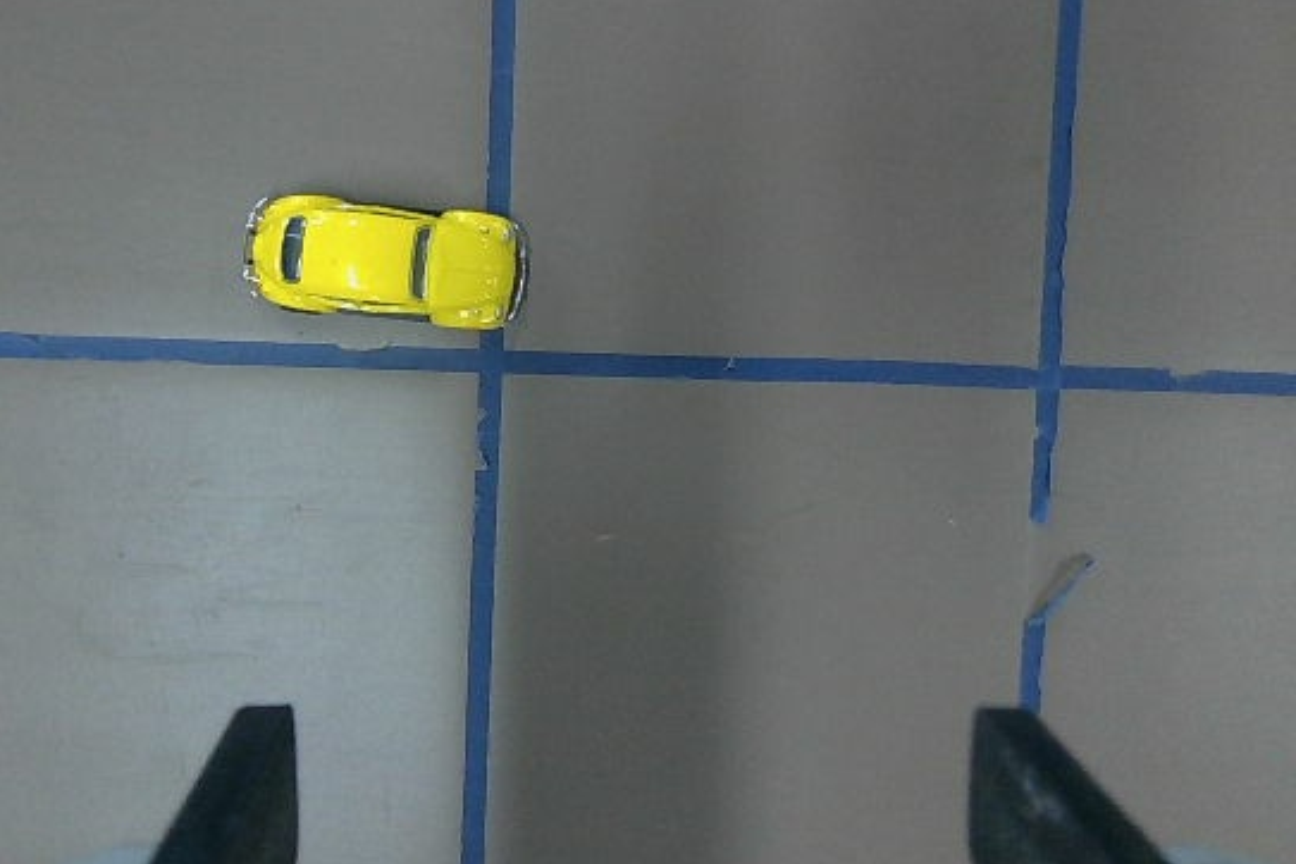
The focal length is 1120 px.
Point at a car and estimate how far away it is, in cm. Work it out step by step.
Pixel: (323, 254)
Opposite edges: (244, 246), (526, 276)
Size in pixels = sqrt((526 - 244)^2 + (276 - 246)^2) = 284 px
Physical size: about 11.3 cm
Depth = focal length * physical size / size in pixels = 1120 * 11.3 / 284 = 44.6 cm
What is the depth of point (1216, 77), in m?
0.474
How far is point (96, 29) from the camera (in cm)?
44.8
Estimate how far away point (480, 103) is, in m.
0.460
